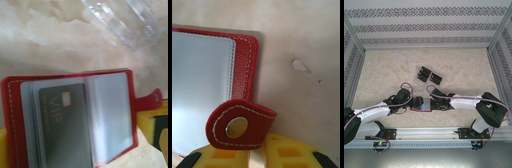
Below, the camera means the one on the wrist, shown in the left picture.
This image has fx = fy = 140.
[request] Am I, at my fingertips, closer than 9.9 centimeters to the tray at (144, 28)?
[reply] No.
